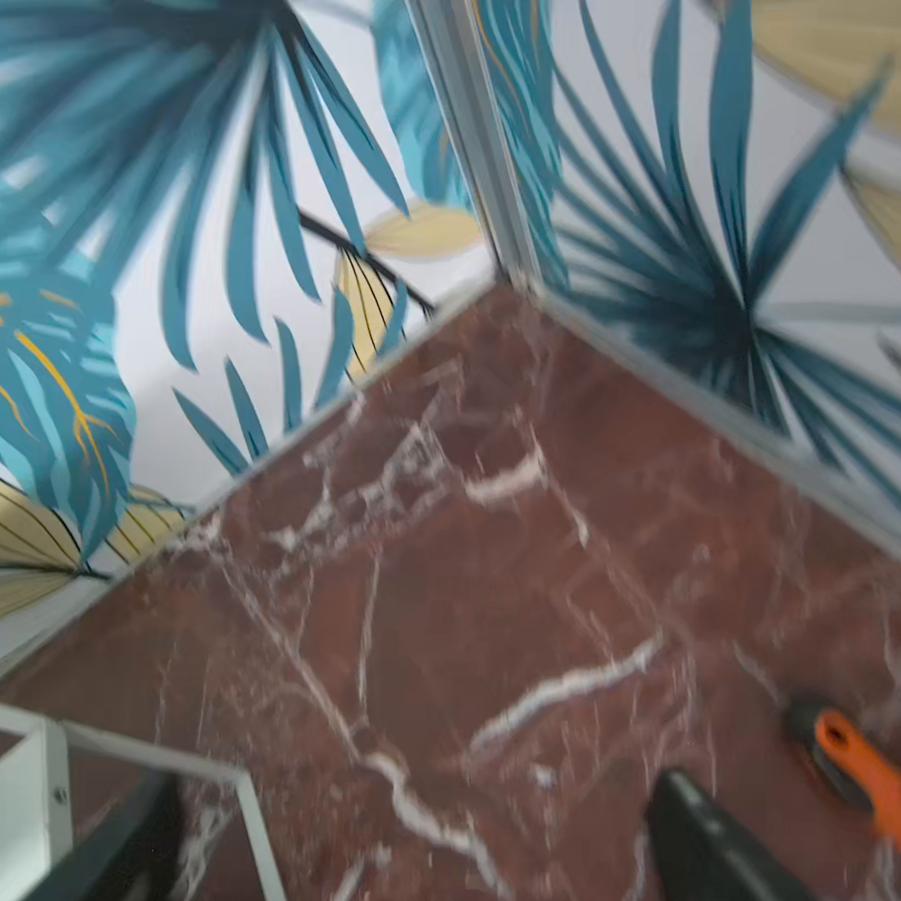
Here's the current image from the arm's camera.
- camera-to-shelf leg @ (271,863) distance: 0.352 m
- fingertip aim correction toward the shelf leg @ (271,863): left: 0.092 m; down: 0.273 m
